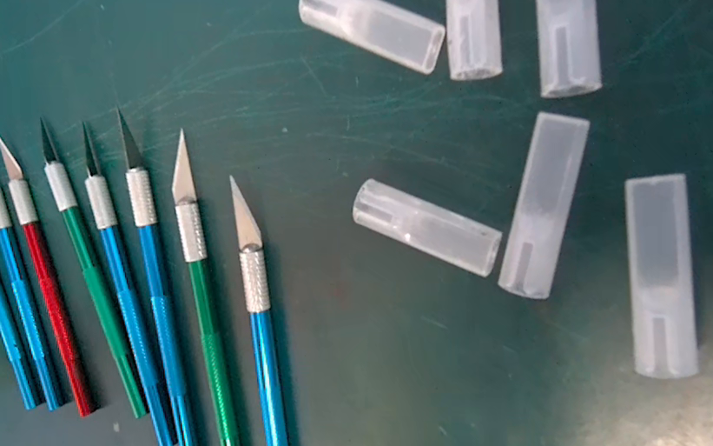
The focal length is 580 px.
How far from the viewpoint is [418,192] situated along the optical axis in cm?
16.4

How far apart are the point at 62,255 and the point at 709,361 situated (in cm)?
26.8

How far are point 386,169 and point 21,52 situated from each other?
0.199m

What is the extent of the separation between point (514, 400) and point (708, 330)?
51 mm

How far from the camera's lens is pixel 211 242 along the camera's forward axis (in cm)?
21.8

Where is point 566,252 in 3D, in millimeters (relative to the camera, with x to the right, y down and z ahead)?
(52, 7, 143)

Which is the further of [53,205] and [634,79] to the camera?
[53,205]

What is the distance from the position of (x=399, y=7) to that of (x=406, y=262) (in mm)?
64

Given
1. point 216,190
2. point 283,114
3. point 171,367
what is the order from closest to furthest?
1. point 283,114
2. point 216,190
3. point 171,367

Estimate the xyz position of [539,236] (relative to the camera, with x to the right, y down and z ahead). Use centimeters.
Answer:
(4.6, 0.3, 14.5)

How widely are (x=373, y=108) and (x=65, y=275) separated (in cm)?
19.0

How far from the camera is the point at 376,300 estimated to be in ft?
0.583

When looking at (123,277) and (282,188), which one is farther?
(123,277)

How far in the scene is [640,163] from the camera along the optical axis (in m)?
0.131

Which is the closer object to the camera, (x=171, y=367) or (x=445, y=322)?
(x=445, y=322)

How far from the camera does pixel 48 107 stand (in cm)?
26.7

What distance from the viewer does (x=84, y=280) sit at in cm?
27.4

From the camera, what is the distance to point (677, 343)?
5.05 inches

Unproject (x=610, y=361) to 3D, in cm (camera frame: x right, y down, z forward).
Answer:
(6.2, 3.2, 14.0)

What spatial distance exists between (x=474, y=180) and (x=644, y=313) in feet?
0.168

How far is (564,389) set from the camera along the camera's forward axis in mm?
147

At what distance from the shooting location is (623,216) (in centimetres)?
13.5

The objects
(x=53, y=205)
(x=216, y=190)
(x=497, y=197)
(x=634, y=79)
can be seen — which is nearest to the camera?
(x=634, y=79)
